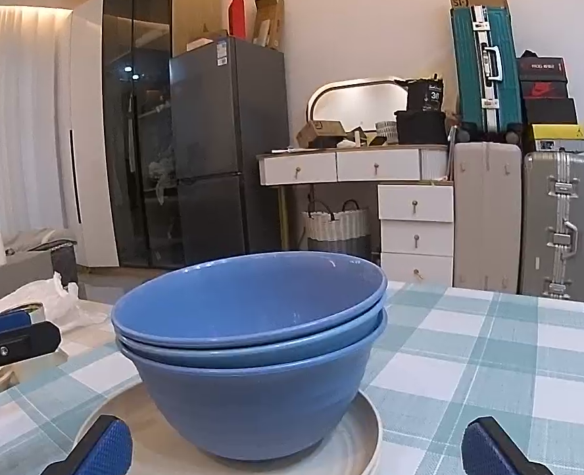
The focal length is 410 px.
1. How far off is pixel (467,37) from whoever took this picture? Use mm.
1742 millimetres.
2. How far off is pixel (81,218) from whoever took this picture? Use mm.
3494 millimetres.
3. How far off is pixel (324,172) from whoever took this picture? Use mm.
2198 millimetres.
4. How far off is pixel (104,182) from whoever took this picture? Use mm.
3241 millimetres.
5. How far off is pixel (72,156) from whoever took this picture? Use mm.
3433 millimetres.
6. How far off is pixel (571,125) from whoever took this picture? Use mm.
1624 millimetres.
